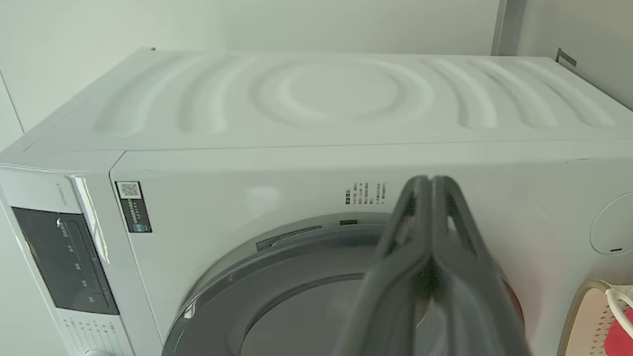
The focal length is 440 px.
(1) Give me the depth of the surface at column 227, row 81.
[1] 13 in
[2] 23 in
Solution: 2
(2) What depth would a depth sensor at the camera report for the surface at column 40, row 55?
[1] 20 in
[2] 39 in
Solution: 2
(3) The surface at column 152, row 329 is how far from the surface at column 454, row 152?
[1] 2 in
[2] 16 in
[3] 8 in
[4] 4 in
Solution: 2
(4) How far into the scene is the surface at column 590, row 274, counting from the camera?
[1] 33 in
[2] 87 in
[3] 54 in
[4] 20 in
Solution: 4
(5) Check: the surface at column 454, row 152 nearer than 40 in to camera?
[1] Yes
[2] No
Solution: 1
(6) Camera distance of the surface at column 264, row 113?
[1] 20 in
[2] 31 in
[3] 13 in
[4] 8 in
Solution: 1
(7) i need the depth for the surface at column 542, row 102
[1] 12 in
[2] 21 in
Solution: 2
